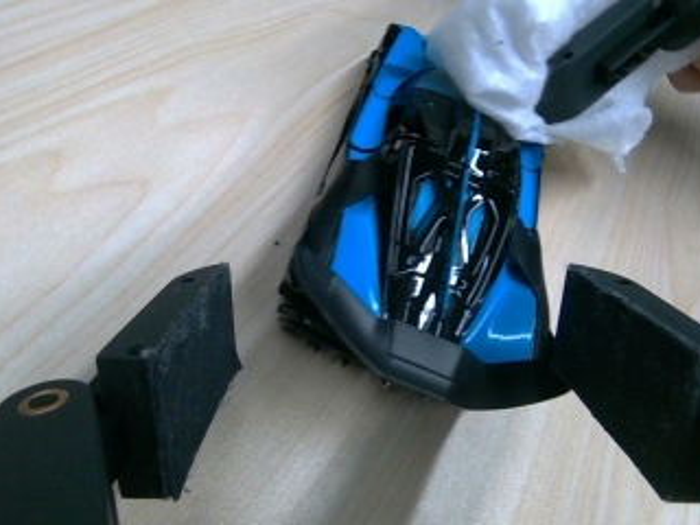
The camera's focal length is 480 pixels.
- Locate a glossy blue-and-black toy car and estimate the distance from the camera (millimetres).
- (438,252), 112mm
